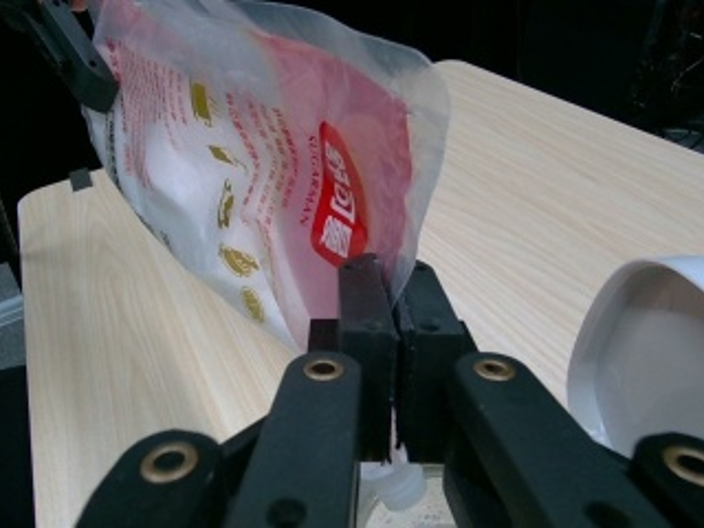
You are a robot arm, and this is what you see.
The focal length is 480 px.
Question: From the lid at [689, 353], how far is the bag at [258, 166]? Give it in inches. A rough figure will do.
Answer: They're about 5 inches apart.

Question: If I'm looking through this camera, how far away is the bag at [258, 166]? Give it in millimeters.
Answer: That's 164 millimeters.

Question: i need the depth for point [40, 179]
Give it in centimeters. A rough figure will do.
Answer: I'd estimate 103 centimeters.

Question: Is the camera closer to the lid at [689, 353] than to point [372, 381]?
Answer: No

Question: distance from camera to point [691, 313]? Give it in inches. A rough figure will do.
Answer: 5 inches or so.

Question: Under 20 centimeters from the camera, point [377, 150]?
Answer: Yes

